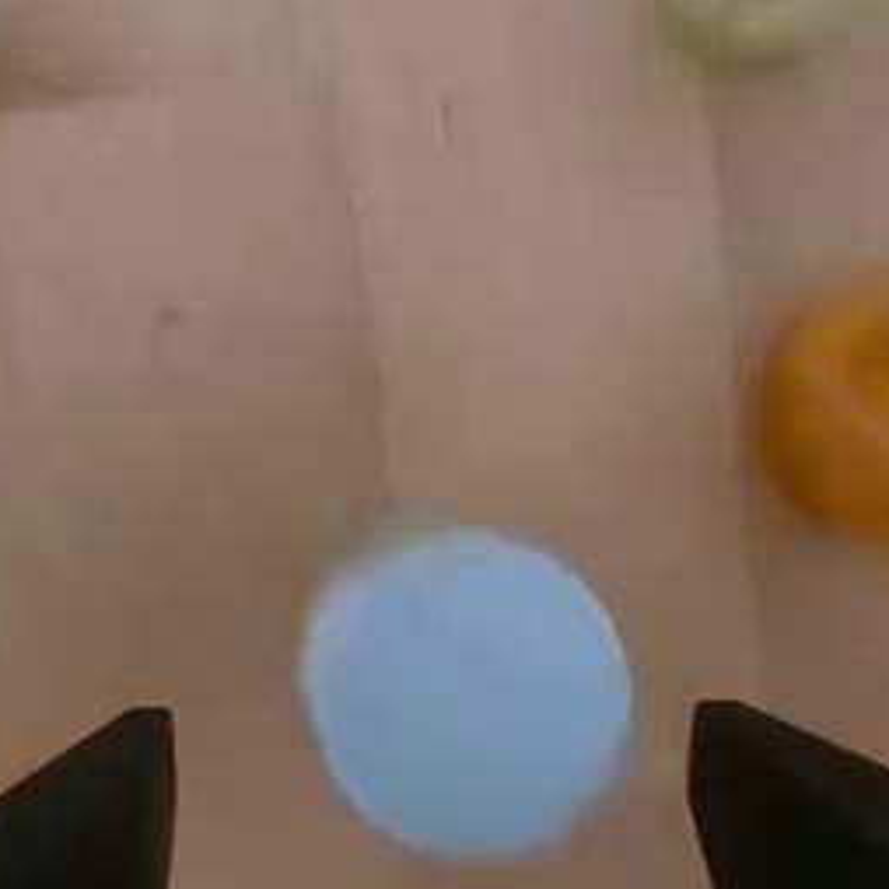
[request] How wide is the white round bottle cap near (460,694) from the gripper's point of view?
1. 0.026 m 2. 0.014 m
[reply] 1. 0.026 m
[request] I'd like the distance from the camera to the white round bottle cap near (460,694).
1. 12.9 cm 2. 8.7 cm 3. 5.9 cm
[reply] 2. 8.7 cm
